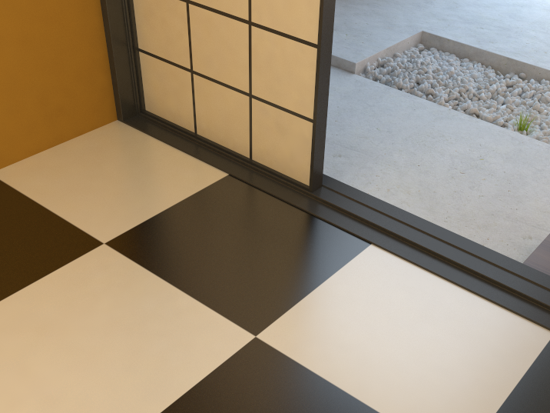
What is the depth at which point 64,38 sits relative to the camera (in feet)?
8.72

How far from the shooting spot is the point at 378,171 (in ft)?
9.71

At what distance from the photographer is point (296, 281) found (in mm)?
2127

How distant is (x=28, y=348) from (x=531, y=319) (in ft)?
4.78

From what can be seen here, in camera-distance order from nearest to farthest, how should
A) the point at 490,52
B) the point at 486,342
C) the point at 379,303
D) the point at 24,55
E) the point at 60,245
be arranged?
the point at 486,342, the point at 379,303, the point at 60,245, the point at 24,55, the point at 490,52

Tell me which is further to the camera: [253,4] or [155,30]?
[155,30]

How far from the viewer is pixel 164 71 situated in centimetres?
282

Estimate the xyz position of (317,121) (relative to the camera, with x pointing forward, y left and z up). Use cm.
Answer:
(237, -15, 29)

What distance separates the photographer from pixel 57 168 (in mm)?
2652

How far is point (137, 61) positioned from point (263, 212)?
91 cm

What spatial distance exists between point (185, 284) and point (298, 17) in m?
0.92

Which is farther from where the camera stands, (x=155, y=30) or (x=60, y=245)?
(x=155, y=30)

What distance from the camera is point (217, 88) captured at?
2.65 m

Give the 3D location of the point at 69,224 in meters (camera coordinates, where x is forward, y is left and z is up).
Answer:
(2.36, 0.69, -0.06)

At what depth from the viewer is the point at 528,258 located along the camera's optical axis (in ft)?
7.56

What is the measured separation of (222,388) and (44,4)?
1573 mm

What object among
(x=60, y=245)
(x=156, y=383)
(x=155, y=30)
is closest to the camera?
(x=156, y=383)

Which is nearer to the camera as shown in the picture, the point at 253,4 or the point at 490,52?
the point at 253,4

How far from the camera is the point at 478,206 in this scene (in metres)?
2.75

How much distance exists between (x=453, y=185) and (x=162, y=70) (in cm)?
128

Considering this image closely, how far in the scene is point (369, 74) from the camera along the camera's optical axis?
3.84 metres

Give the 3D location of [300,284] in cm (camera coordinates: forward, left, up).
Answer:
(212, -8, -24)

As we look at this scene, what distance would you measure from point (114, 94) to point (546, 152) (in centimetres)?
194
